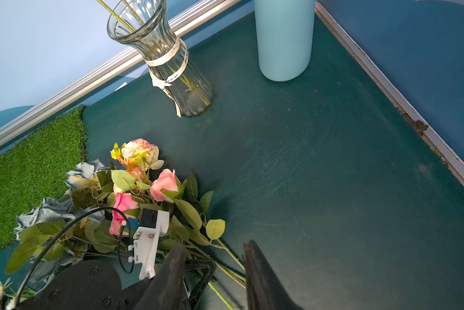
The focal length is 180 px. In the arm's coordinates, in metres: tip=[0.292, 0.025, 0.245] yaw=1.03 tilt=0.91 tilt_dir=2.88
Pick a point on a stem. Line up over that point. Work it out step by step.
Stem: pixel (227, 303)
Going straight down, the gripper lands at: (262, 242)
Gap right in the picture: about -0.061 m
Gap up in the picture: about -0.082 m
Picture right, in the arm's axes = (cos(yaw), sin(yaw)) = (cos(1.03), sin(1.03)) = (0.515, 0.857)
Picture up, in the arm's axes = (-sin(yaw), cos(yaw)) = (-0.857, 0.515)
Move = gap right * picture right + gap up * picture up = -0.061 * (0.515, 0.857) + (-0.082) * (-0.857, 0.515) = (0.039, -0.095) m
Target = tip + move = (0.292, 0.025) + (0.039, -0.095) = (0.331, -0.070) m
Length of the move = sqrt(0.039^2 + (-0.095)^2) = 0.103 m
Lined up to begin with (within 0.02 m)? 0.103 >= 0.02, so no
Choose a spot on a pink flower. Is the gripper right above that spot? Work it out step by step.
Pink flower: pixel (166, 182)
Going straight down, the gripper lands at: (262, 242)
Gap right in the picture: about -0.166 m
Gap up in the picture: about 0.098 m
Picture right, in the arm's axes = (cos(yaw), sin(yaw)) = (cos(1.03), sin(1.03)) = (0.515, 0.857)
Picture up, in the arm's axes = (-sin(yaw), cos(yaw)) = (-0.857, 0.515)
Move = gap right * picture right + gap up * picture up = -0.166 * (0.515, 0.857) + 0.098 * (-0.857, 0.515) = (-0.169, -0.092) m
Target = tip + move = (0.292, 0.025) + (-0.169, -0.092) = (0.123, -0.067) m
Length of the move = sqrt((-0.169)^2 + (-0.092)^2) = 0.192 m
Lined up (within 0.02 m)? 0.192 >= 0.02, so no
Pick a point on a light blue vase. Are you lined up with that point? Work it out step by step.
Light blue vase: pixel (285, 18)
Going straight down, the gripper lands at: (262, 242)
Gap right in the picture: about 0.075 m
Gap up in the picture: about 0.285 m
Picture right, in the arm's axes = (cos(yaw), sin(yaw)) = (cos(1.03), sin(1.03)) = (0.515, 0.857)
Picture up, in the arm's axes = (-sin(yaw), cos(yaw)) = (-0.857, 0.515)
Move = gap right * picture right + gap up * picture up = 0.075 * (0.515, 0.857) + 0.285 * (-0.857, 0.515) = (-0.206, 0.211) m
Target = tip + move = (0.292, 0.025) + (-0.206, 0.211) = (0.086, 0.236) m
Length of the move = sqrt((-0.206)^2 + 0.211^2) = 0.295 m
Lined up (within 0.02 m)? 0.295 >= 0.02, so no
